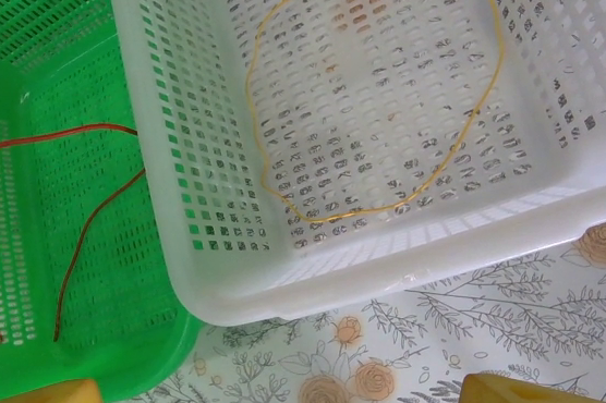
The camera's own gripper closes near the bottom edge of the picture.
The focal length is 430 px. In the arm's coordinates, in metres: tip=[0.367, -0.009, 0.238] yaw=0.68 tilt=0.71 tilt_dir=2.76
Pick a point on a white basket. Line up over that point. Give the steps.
White basket: pixel (373, 74)
Where the gripper would land: (402, 332)
Offset right in the image ≈ -0.007 m
Offset up in the image ≈ 0.191 m
Image right, in the arm's axes = (cos(yaw), sin(yaw)) = (cos(0.68), sin(0.68)) = (0.778, 0.629)
Image up, in the arm's axes = (-sin(yaw), cos(yaw)) = (-0.629, 0.778)
Move = offset right × image right + offset up × image up = -0.007 × (0.778, 0.629) + 0.191 × (-0.629, 0.778) = (-0.126, 0.144) m
Target = tip + move = (0.367, -0.009) + (-0.126, 0.144) = (0.241, 0.135) m
Distance to move = √((-0.126)² + 0.144²) = 0.191 m
Lined up before moving (within 0.02 m)? 0.191 ≥ 0.02, so no
